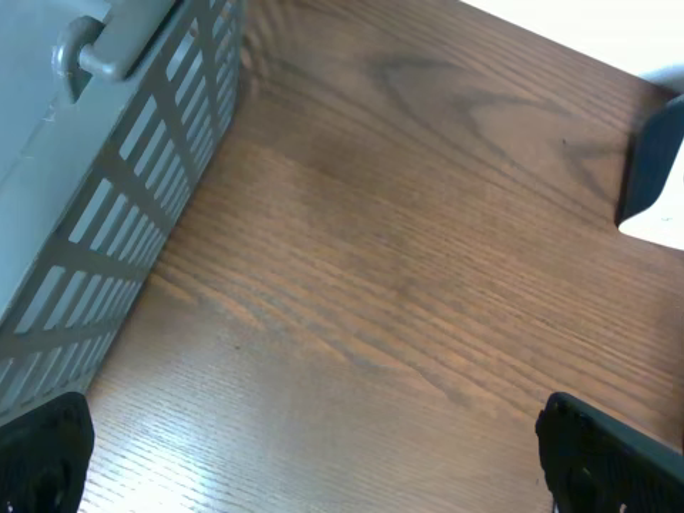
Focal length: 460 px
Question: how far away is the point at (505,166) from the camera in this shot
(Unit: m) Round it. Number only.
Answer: 0.43

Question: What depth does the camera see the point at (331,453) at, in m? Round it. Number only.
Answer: 0.36

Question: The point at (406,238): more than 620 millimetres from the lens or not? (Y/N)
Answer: N

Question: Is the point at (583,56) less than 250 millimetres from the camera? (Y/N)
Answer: N

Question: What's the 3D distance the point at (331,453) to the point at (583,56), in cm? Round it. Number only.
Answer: 43

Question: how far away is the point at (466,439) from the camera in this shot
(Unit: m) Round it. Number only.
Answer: 0.39

